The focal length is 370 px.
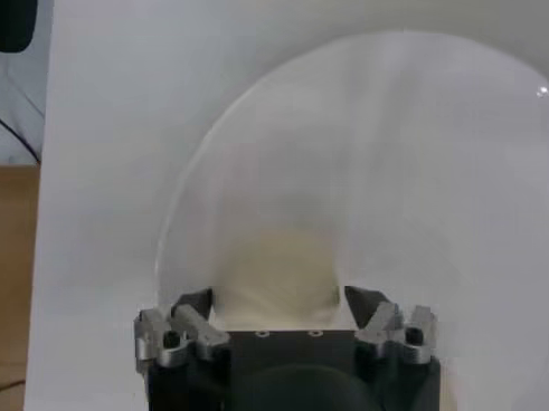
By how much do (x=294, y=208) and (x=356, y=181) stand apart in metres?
0.044

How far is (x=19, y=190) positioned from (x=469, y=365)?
3.504 ft

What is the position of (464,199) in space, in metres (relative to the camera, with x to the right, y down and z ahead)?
(0.130, -0.004, 0.254)

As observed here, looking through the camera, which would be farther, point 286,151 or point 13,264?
point 13,264

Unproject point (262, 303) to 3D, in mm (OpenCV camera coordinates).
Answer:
(-8, 64, 238)

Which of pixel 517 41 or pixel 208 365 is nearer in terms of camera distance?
pixel 208 365

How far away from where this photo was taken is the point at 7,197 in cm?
93.9

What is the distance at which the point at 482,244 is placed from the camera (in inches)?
10.16

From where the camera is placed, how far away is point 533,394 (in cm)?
26.9

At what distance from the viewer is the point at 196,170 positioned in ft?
0.687

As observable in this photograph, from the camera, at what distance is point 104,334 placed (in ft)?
0.761

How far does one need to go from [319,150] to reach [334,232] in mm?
55

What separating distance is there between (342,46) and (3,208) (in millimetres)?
1049

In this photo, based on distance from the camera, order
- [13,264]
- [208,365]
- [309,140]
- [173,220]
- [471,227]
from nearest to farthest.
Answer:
[208,365], [173,220], [309,140], [471,227], [13,264]

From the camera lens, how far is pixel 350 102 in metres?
0.230

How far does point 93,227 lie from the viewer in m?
0.228

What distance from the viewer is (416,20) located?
24.9 cm

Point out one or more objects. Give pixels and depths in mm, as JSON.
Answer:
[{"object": "bun", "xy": [272, 274], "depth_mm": 232}]
